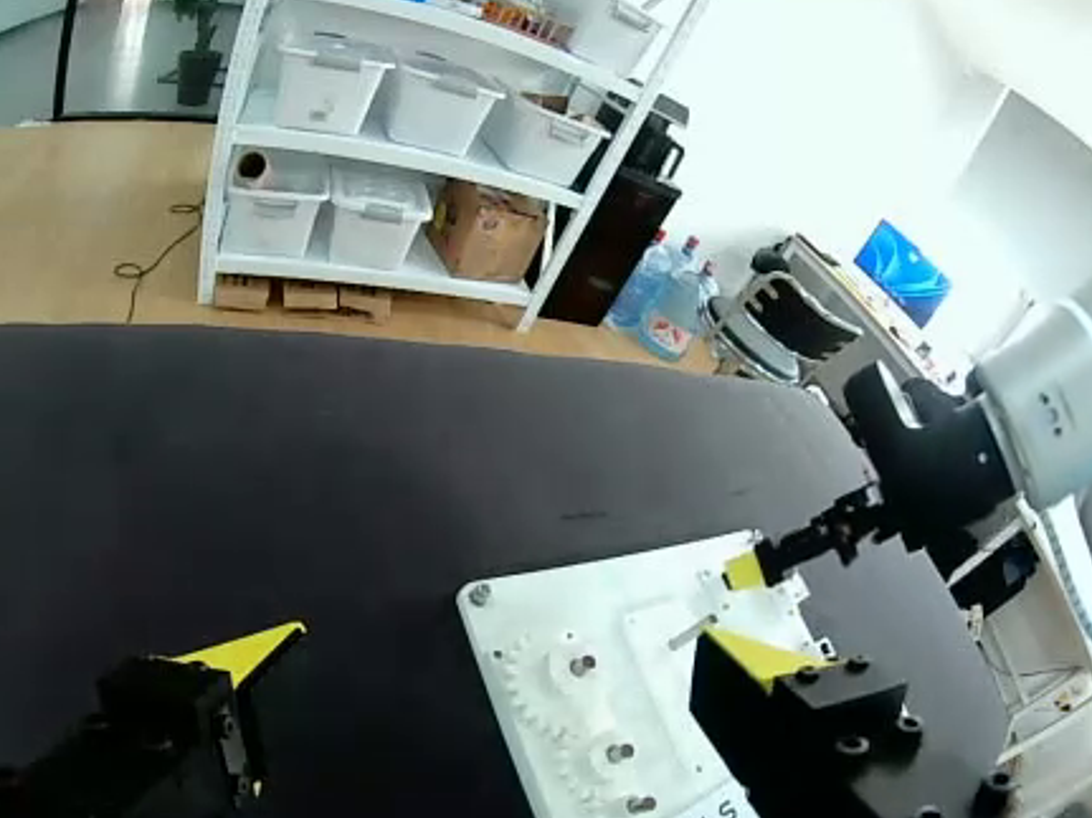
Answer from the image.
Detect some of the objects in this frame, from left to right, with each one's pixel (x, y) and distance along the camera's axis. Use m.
1. cardboard box: [231, 292], 1.330 m
2. white plastic storage bin: [277, 216], 1.238 m
3. cardboard box: [297, 295], 1.443 m
4. white plastic storage bin: [325, 82], 1.003 m
5. cardboard box: [376, 305], 1.544 m
6. white plastic storage bin: [378, 213], 1.338 m
7. white plastic storage bin: [439, 105], 1.166 m
8. cardboard box: [485, 234], 1.541 m
9. white plastic storage bin: [528, 138], 1.303 m
10. large plastic water bottle: [654, 264], 1.875 m
11. large plastic water bottle: [667, 327], 1.951 m
12. black office chair: [776, 327], 1.188 m
13. computer monitor: [890, 259], 2.375 m

